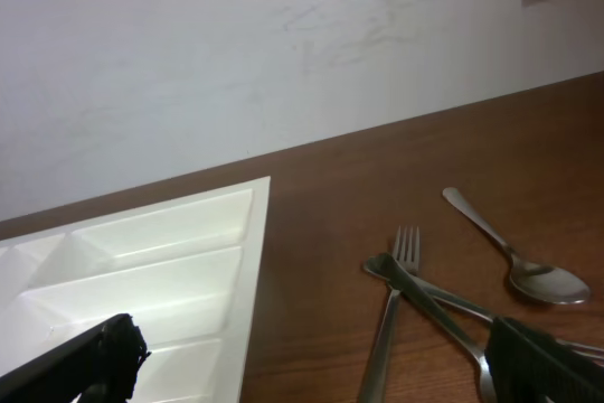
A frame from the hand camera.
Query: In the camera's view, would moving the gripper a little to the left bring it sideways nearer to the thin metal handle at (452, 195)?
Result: no
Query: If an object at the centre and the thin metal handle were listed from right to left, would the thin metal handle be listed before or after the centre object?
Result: before
